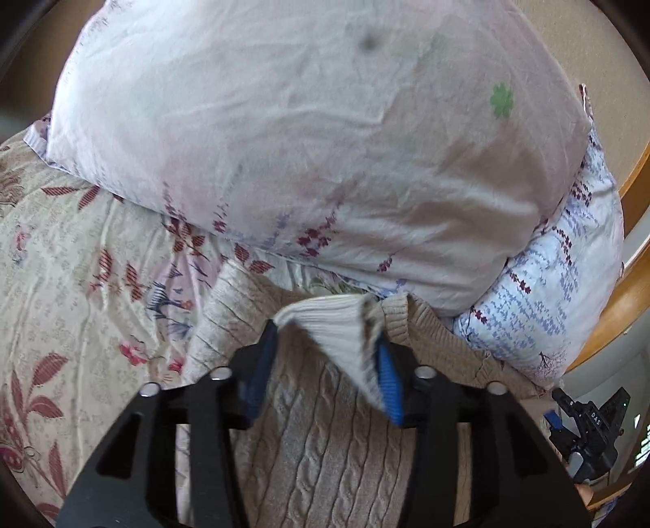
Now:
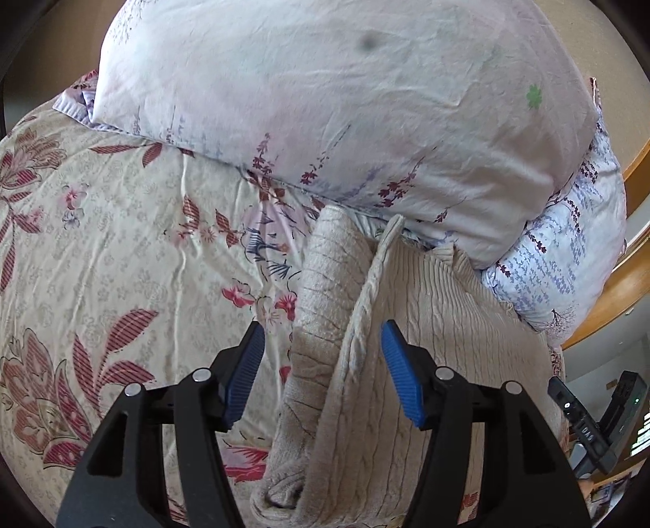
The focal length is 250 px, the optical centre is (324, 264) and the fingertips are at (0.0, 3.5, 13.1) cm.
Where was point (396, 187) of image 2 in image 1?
[317, 234]
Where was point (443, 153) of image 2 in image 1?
[367, 188]
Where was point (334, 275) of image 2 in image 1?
[218, 344]
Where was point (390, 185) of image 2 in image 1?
[309, 232]
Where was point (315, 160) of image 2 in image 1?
[216, 208]
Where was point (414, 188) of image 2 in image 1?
[339, 235]
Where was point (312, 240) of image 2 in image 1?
[207, 300]
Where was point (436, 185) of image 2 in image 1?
[367, 229]
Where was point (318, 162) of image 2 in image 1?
[220, 210]
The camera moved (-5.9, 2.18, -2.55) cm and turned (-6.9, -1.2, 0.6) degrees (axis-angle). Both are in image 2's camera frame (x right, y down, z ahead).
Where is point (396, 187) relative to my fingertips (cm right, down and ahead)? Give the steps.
Match in image 1: (317, 234)
Lens distortion: too large to triangulate
Depth by eye ≈ 18.6 cm
Right of the camera ≈ 5.8 cm
Down from the camera ≈ -6.1 cm
Offset = (right, down, depth) − fingertips = (5.8, -6.1, 18.6) − (0.0, 3.5, 13.1) = (5.8, -9.6, 5.5) cm
If I closed now, would that point be between the fingertips? no
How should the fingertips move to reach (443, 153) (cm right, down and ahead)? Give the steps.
Match in image 1: (367, 188)
Lens distortion: too large to triangulate
Depth by eye ≈ 15.2 cm
Right of the camera ≈ 8.6 cm
Down from the camera ≈ -8.0 cm
Offset = (right, down, depth) − fingertips = (8.6, -8.0, 15.2) − (0.0, 3.5, 13.1) = (8.6, -11.5, 2.1) cm
If I closed now, would that point be between the fingertips? no
